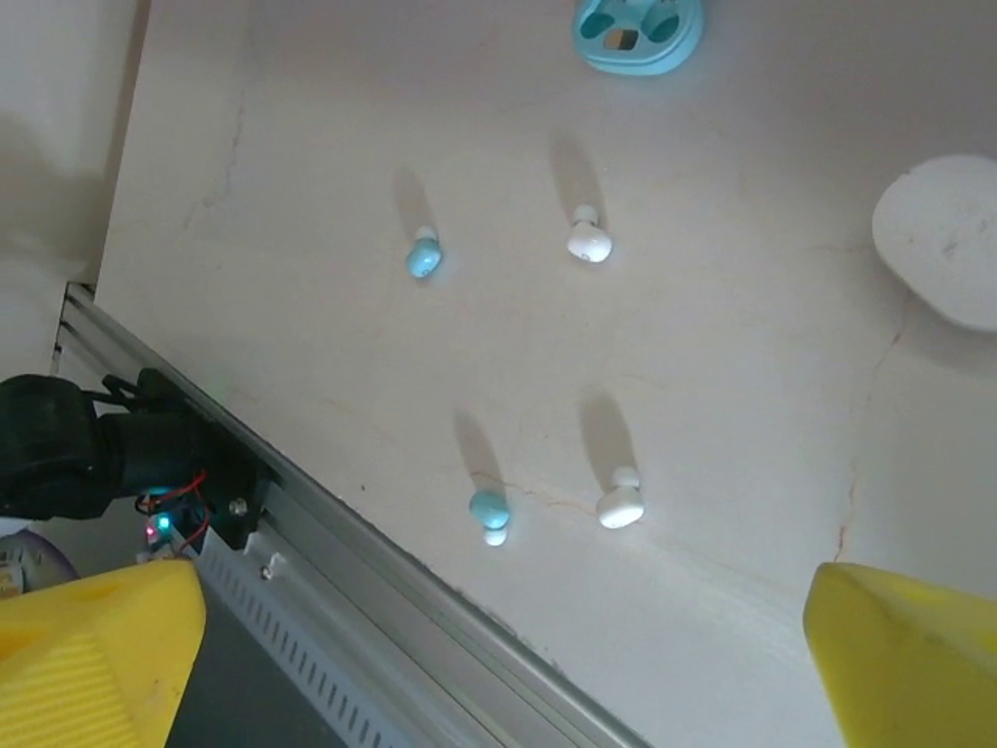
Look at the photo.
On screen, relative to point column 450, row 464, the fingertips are lower.
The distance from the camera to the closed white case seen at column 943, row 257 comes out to 18.6 cm.
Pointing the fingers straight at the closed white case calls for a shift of 13.5 cm to the right and 2.1 cm up.
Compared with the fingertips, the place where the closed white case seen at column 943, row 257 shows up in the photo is higher.
